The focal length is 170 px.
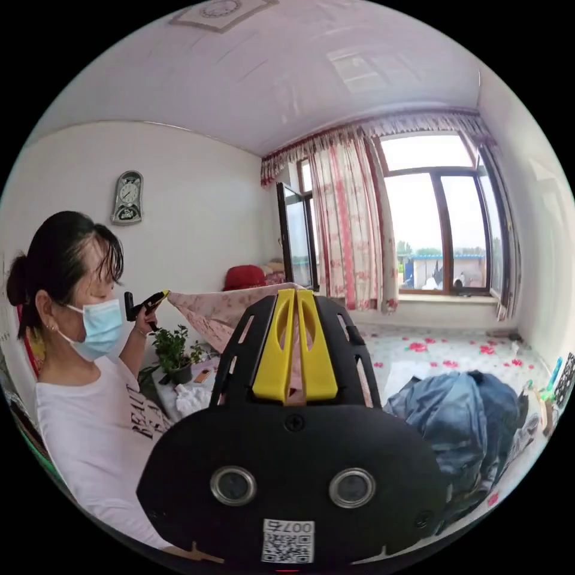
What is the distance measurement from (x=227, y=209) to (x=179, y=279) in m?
1.037

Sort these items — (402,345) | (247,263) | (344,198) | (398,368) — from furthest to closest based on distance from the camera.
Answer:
(247,263)
(344,198)
(402,345)
(398,368)

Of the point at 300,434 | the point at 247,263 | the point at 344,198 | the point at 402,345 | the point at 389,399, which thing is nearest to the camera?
the point at 300,434

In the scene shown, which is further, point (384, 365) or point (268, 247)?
point (268, 247)

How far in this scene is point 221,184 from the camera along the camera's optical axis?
68.97 inches

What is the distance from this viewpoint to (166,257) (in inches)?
54.10

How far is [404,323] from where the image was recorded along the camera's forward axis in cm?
165.6

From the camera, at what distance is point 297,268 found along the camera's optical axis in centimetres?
217.5

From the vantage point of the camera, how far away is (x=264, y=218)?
91.43 inches

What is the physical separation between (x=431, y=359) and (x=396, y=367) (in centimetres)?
35.3

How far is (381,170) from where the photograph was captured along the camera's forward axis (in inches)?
55.28

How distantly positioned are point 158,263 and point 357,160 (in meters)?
2.413

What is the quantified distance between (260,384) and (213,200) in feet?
7.164

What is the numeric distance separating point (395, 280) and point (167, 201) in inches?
99.28

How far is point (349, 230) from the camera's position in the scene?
179.6 centimetres

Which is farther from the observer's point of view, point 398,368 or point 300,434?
point 398,368

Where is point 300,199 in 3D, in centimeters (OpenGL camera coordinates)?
(16.0, 132.8, -215.9)

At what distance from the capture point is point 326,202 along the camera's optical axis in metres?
1.884

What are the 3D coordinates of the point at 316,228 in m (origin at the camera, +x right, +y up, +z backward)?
(0.349, 0.832, -2.028)

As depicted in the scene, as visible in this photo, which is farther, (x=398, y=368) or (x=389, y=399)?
(x=398, y=368)

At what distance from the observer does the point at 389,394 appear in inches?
32.70

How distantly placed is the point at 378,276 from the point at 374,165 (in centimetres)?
128.3

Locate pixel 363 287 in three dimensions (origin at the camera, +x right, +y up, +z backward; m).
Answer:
(0.855, 0.081, -1.815)
